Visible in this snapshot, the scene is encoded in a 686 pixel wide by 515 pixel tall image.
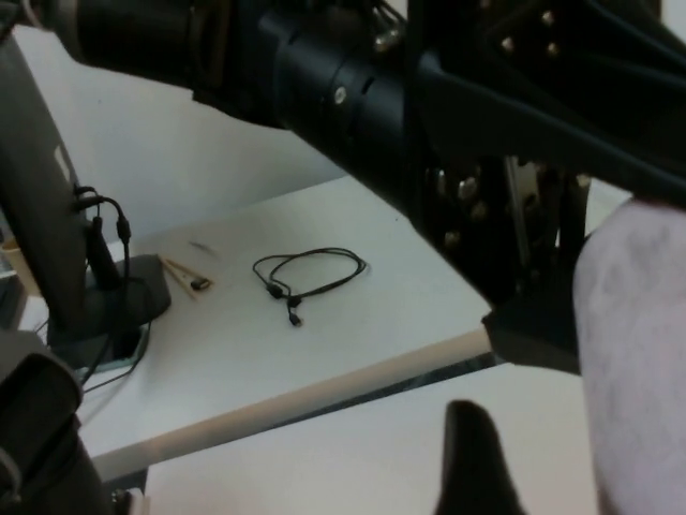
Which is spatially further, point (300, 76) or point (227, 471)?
point (227, 471)

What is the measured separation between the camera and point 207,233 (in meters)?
1.110

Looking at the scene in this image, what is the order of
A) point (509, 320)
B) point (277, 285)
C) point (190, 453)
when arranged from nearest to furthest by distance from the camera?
1. point (509, 320)
2. point (190, 453)
3. point (277, 285)

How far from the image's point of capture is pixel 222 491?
0.555 metres

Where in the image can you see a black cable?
(312, 274)

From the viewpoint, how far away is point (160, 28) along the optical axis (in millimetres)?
283

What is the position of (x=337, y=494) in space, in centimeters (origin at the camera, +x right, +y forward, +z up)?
(-0.3, 52.5, -17.9)

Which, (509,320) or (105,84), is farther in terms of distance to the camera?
(105,84)

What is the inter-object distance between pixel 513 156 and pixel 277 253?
831mm

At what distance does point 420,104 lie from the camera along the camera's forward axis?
16.8 centimetres

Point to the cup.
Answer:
(638,355)

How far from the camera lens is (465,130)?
0.160 m

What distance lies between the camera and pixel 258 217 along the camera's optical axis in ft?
3.686

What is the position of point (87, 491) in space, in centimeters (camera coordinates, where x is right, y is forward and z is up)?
(-18.2, 47.2, -15.9)

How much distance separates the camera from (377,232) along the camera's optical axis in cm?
96.3

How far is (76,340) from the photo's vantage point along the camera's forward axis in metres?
0.827

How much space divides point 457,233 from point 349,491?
373mm

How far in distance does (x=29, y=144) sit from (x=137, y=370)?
28.2 centimetres

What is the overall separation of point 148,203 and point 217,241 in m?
0.193
